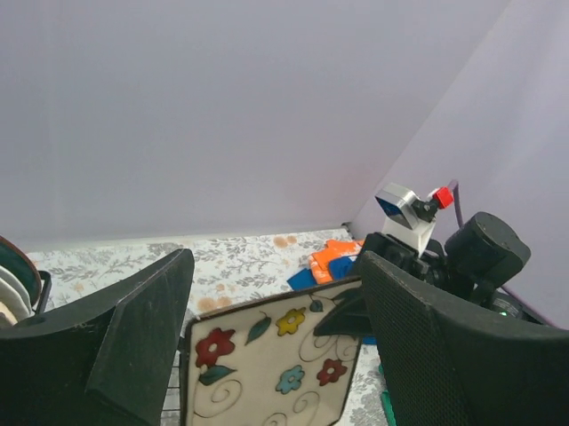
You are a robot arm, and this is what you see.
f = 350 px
Q: What lateral correction lines the TCP up with the white plate at (19, 286)?
A: 23.6 centimetres left
Q: fingertips to the white plate at (19, 286), forward component along the gripper's axis only?
A: 6.9 centimetres
